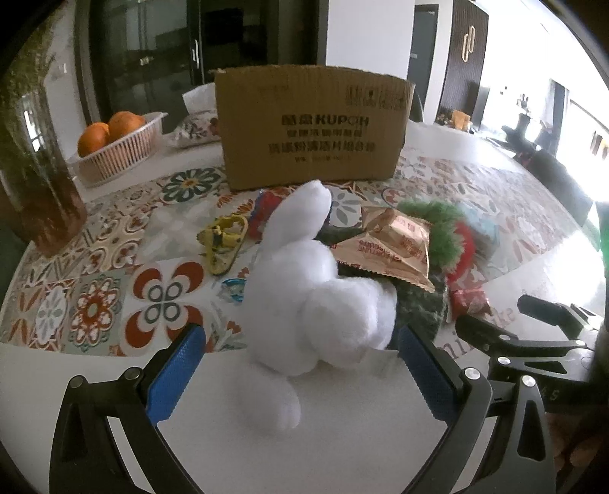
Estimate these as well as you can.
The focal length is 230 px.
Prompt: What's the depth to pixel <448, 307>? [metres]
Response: 0.164 metres

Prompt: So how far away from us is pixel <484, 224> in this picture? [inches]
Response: 8.6 inches

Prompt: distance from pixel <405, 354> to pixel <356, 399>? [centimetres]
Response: 6.1 centimetres

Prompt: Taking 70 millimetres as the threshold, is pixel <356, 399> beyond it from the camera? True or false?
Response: true

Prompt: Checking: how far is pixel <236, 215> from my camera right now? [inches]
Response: 8.5 inches

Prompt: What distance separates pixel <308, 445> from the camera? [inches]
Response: 4.4 inches

